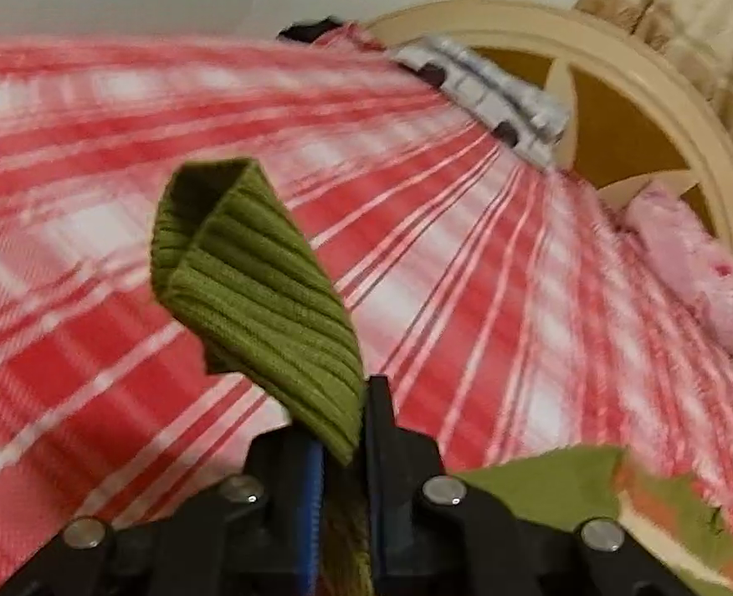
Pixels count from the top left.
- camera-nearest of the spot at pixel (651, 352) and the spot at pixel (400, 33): spot at pixel (651, 352)
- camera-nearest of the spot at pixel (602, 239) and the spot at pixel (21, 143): spot at pixel (21, 143)
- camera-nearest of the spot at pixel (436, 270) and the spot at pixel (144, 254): spot at pixel (144, 254)
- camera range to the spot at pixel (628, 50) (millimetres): 1451
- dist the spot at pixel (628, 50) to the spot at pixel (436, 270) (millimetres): 1515
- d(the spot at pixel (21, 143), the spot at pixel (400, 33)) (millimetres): 1701
